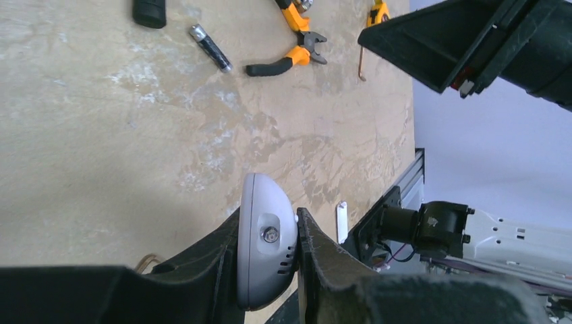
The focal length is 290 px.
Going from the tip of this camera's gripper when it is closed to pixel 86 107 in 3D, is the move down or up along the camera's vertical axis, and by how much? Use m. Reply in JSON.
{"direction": "up", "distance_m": 0.059}

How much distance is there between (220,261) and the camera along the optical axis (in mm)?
79

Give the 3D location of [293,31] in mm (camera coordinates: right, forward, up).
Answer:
(4, 319, 147)

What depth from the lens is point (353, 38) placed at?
0.425 meters

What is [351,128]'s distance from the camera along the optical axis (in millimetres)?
439

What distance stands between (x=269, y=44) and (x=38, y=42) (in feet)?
0.611

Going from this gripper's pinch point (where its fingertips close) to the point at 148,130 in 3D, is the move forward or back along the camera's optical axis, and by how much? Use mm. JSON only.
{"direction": "forward", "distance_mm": 55}

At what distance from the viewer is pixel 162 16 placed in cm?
19.1

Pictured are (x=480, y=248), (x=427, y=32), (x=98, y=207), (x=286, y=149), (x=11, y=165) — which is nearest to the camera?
(x=11, y=165)

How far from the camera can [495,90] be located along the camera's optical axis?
2.024 feet

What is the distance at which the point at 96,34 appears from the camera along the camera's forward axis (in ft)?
0.574

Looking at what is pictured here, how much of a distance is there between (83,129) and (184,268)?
15.0 cm

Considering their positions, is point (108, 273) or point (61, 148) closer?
point (108, 273)

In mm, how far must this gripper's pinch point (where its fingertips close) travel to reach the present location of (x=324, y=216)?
257

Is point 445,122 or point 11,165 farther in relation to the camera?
point 445,122

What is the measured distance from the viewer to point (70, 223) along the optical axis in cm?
17.1

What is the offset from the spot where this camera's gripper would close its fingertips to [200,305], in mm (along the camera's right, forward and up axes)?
(-9, -93, -3)

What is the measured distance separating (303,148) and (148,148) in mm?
186

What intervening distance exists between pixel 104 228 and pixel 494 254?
1.570 feet

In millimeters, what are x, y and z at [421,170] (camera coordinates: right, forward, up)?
(343, 758, -16)

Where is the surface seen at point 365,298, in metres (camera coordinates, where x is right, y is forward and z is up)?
(0.009, 0.035, -0.016)

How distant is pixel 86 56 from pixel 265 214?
0.159 metres

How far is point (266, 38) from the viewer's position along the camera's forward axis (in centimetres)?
28.7

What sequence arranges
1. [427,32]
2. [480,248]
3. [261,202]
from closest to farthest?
1. [261,202]
2. [427,32]
3. [480,248]

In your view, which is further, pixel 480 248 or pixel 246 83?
pixel 480 248

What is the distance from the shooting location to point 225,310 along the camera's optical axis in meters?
0.079
